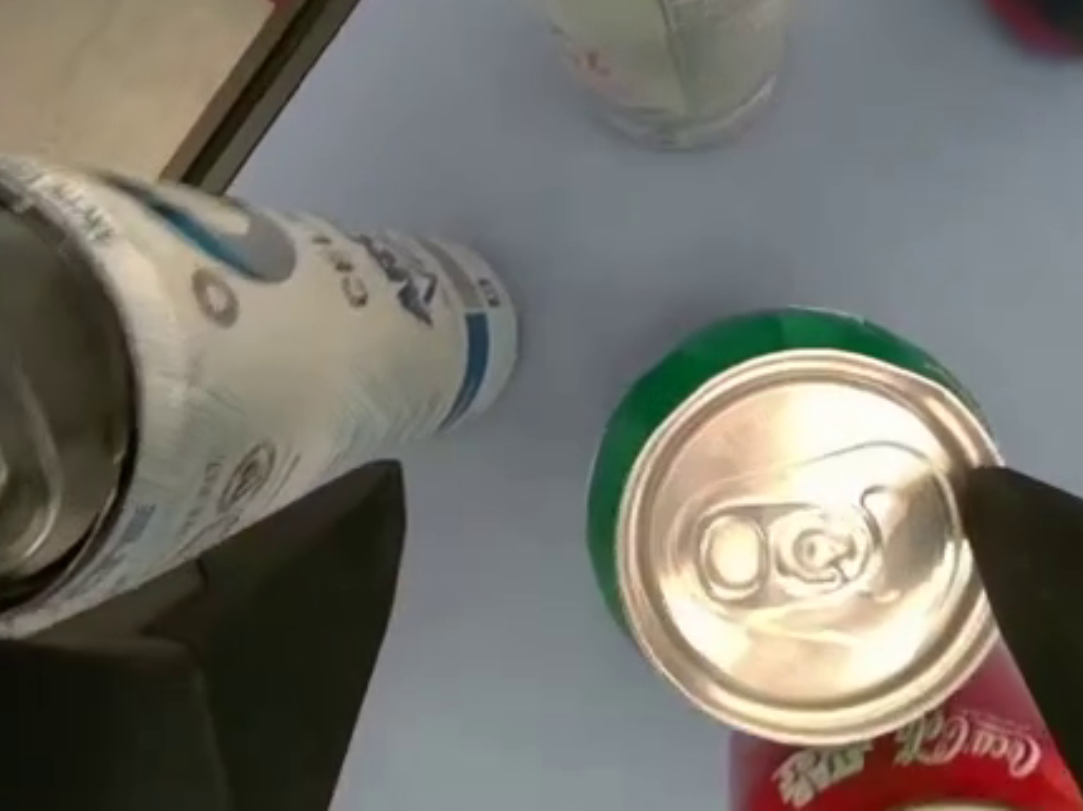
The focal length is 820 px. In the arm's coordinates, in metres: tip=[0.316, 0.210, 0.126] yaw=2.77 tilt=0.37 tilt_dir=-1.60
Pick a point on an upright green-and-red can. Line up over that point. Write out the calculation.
Upright green-and-red can: pixel (812, 545)
Spot straight below the gripper: (712, 496)
Gap right in the image ≈ 0.013 m
Gap up in the image ≈ -0.007 m
Image right, in the arm's axes = (cos(yaw), sin(yaw)) = (cos(2.77), sin(2.77)) = (-0.932, 0.363)
Image up, in the arm's axes = (-sin(yaw), cos(yaw)) = (-0.363, -0.932)
Move = gap right × image right + gap up × image up = 0.013 × (-0.932, 0.363) + (-0.007) × (-0.363, -0.932) = (-0.010, 0.011) m
Target = tip + move = (0.316, 0.210) + (-0.010, 0.011) = (0.306, 0.221) m
Distance to move = √((-0.010)² + 0.011²) = 0.015 m
Lined up to begin with (within 0.02 m)? 0.015 < 0.02, so yes
